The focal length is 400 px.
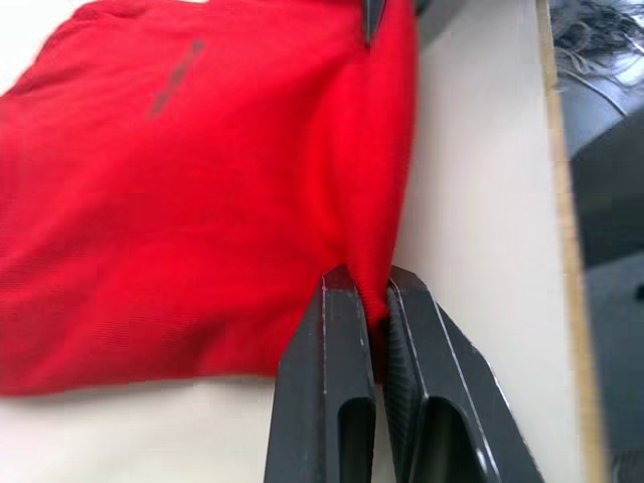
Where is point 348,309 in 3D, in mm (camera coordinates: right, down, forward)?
(5, 12, 71)

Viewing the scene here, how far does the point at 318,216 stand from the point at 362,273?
3.2 cm

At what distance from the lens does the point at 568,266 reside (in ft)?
0.278

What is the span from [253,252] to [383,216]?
0.039m

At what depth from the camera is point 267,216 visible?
0.112m

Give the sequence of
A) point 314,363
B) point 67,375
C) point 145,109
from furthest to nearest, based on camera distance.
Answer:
point 145,109 → point 67,375 → point 314,363

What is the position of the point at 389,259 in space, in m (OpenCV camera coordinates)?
(0.014, 0.004, 0.084)

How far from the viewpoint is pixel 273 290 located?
0.101 m

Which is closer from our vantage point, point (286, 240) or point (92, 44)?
point (286, 240)

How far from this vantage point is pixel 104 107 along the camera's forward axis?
162 millimetres

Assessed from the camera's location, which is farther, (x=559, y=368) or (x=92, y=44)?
(x=92, y=44)

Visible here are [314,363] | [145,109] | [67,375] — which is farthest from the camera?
[145,109]

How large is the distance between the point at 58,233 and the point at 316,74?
9.8cm

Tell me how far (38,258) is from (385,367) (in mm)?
112

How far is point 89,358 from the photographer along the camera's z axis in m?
0.106

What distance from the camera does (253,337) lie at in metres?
0.096

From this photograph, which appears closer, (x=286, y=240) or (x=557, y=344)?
(x=557, y=344)

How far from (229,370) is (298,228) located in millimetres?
41

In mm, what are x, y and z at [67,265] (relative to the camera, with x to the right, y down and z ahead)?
(-78, 8, 120)

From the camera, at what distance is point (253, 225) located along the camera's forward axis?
0.364 feet

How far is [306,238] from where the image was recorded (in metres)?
0.108

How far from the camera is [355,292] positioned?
0.075m
